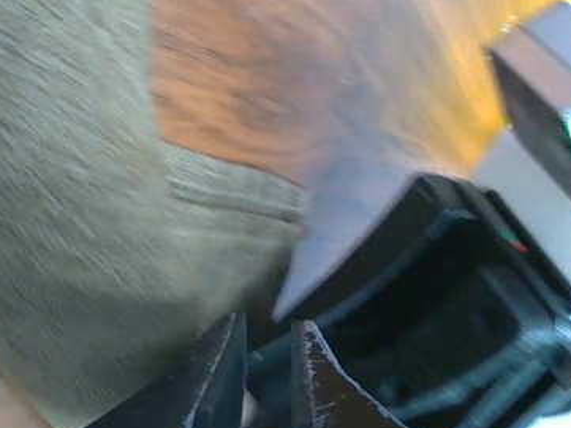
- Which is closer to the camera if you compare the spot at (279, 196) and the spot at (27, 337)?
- The spot at (27, 337).
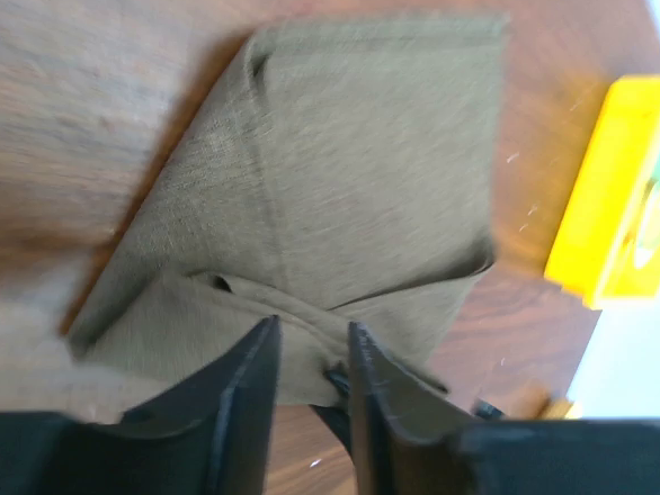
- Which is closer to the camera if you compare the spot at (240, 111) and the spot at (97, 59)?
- The spot at (97, 59).
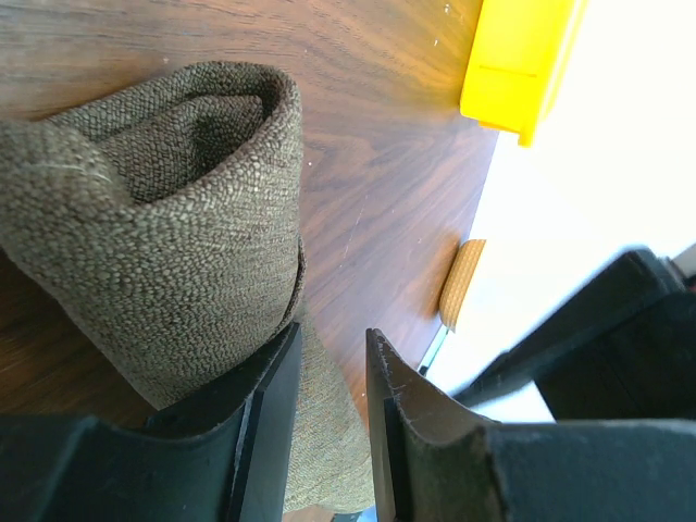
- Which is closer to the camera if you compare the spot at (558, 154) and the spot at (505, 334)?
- The spot at (558, 154).
